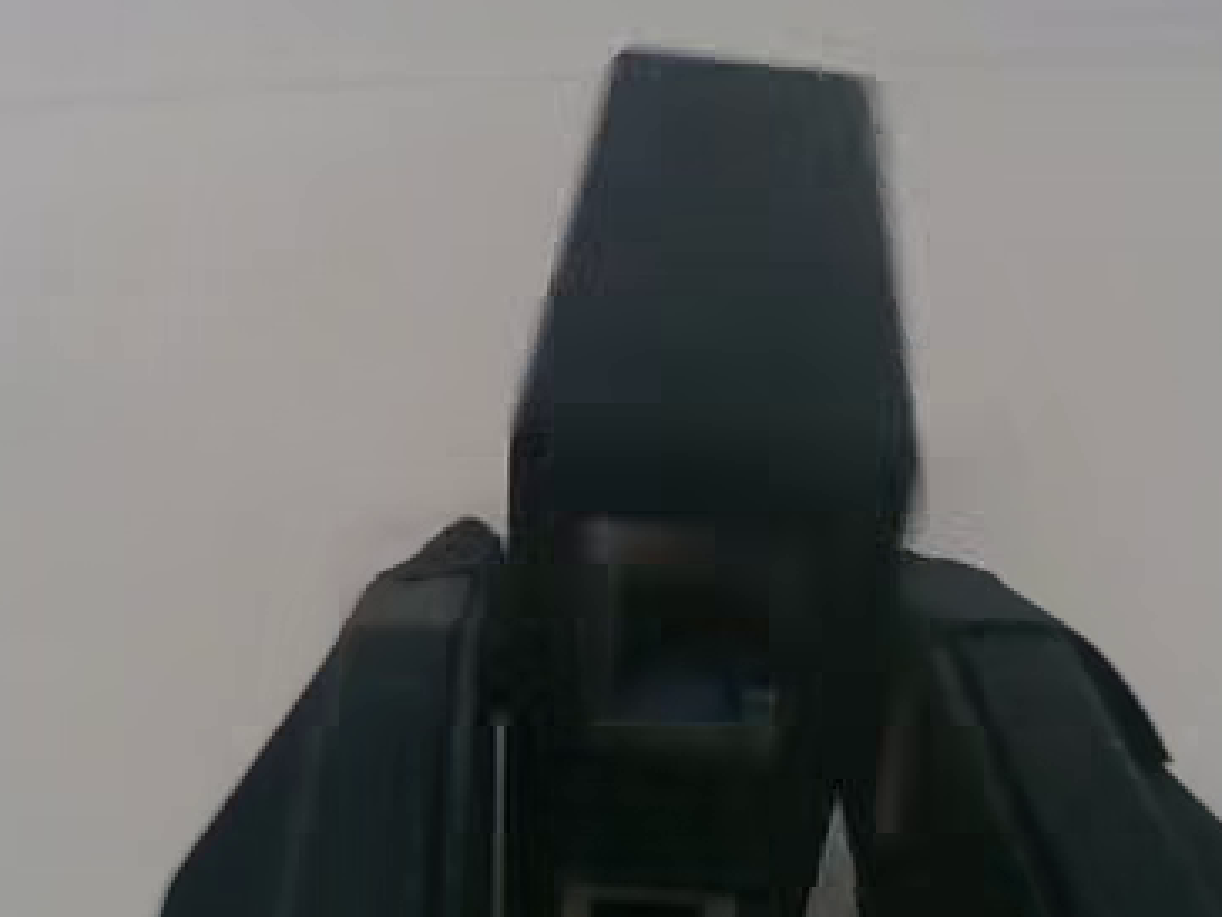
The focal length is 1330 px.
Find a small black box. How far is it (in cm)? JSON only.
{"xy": [713, 421], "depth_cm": 7.6}
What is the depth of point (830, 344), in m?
0.082
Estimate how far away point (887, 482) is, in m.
0.076
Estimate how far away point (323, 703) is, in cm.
7.3
